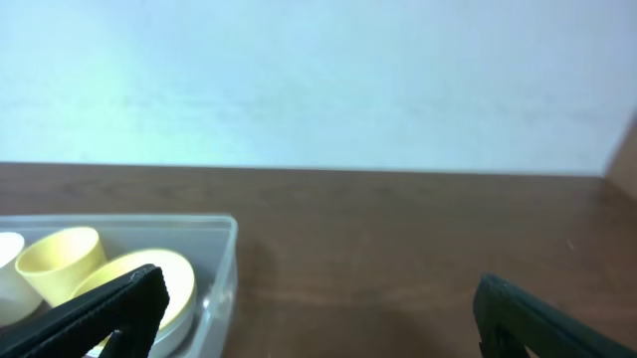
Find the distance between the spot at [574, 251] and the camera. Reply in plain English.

471 millimeters, roughly.

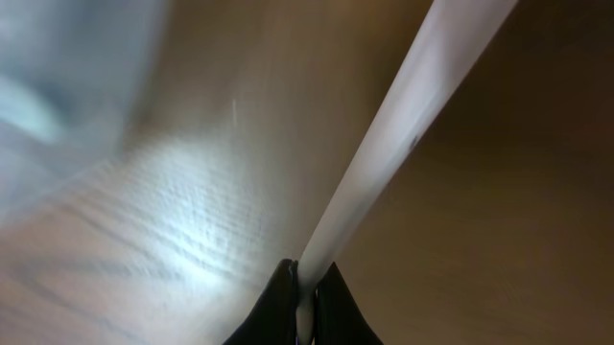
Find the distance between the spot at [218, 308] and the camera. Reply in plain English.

216 millimeters, roughly.

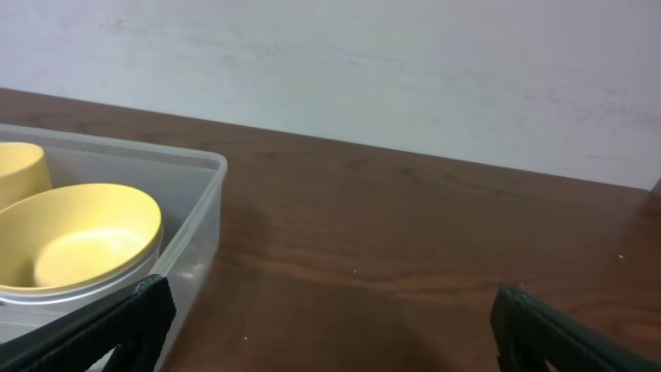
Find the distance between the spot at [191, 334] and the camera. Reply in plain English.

259 millimeters, roughly.

